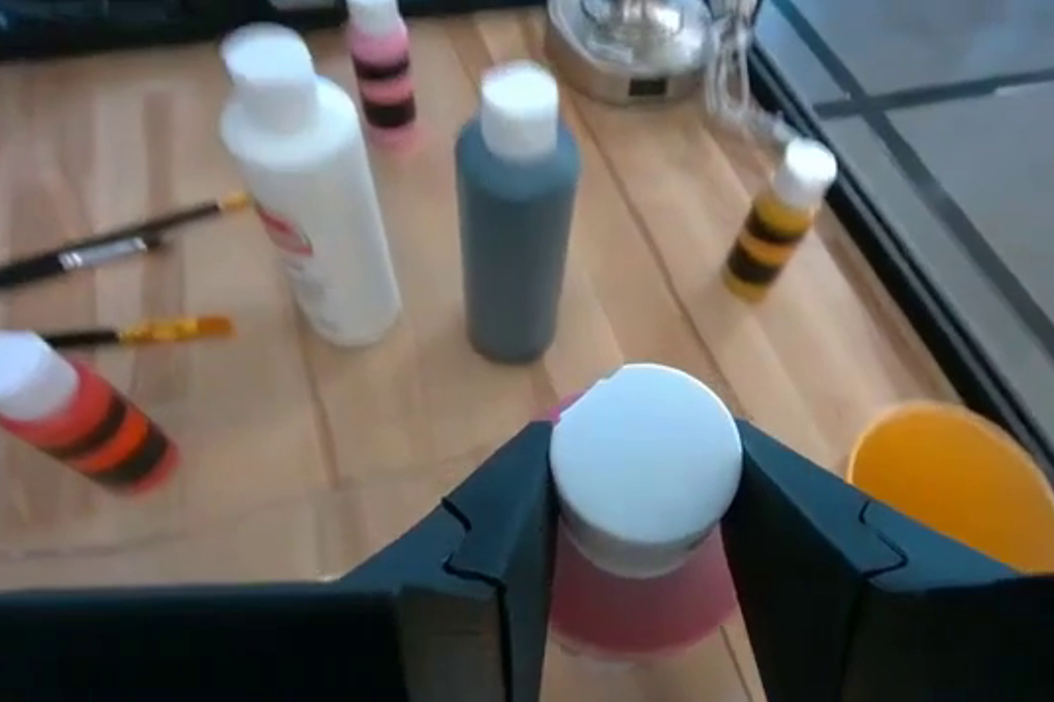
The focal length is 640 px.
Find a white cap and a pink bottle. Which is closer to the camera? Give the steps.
White cap: at (645, 437), depth ≈ 9.3 cm
Pink bottle: at (370, 52), depth ≈ 36.3 cm
Depths: 9.3 < 36.3
Closer to the camera: white cap
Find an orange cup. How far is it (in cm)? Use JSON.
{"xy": [938, 465], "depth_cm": 25.9}
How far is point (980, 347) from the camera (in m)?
0.375
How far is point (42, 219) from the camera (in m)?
0.360
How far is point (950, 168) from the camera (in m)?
1.792
